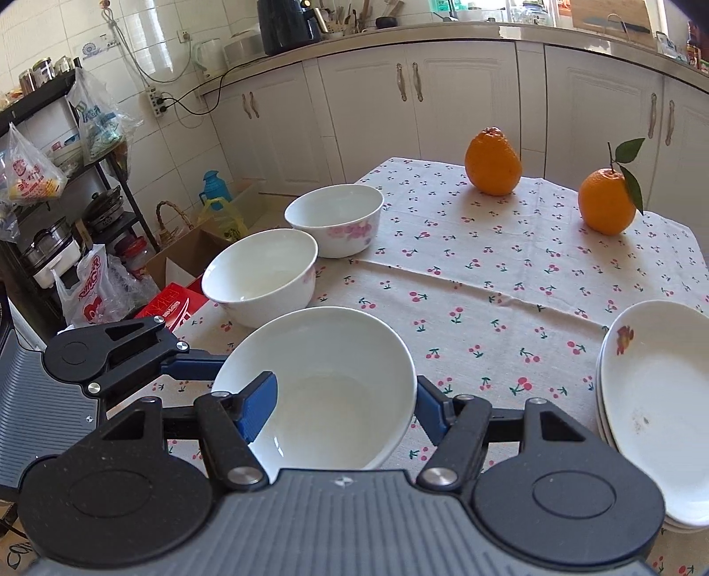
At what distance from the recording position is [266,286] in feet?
1.131

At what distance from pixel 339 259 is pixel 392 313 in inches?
4.09

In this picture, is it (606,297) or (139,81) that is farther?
(139,81)

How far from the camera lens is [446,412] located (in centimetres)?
9.9

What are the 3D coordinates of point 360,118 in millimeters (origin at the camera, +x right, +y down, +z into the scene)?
(67, -724, 1143)

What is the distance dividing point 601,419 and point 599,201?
0.284 m

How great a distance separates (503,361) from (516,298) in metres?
0.072

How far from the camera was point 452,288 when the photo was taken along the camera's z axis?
29.7 centimetres

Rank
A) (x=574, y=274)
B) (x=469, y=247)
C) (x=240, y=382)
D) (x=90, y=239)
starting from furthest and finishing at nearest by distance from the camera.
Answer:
(x=90, y=239) > (x=469, y=247) > (x=574, y=274) > (x=240, y=382)

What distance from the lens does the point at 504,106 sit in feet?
2.633

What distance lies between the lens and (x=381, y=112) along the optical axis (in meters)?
1.073

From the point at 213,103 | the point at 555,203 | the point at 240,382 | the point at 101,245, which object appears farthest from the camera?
the point at 213,103

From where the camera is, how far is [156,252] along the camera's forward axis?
51.38 inches

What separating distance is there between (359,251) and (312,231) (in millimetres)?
59

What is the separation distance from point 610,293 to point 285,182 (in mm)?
1643

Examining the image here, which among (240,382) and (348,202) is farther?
(348,202)

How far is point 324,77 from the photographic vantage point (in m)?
1.083

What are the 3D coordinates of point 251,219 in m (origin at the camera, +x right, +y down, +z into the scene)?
(-0.511, -0.472, 1.759)

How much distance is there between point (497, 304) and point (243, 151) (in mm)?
1776

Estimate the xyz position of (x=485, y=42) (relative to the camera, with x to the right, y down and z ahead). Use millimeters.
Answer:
(422, -778, 680)

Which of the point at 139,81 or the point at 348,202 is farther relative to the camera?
the point at 139,81

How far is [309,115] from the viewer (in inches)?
49.51

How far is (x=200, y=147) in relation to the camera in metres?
1.613
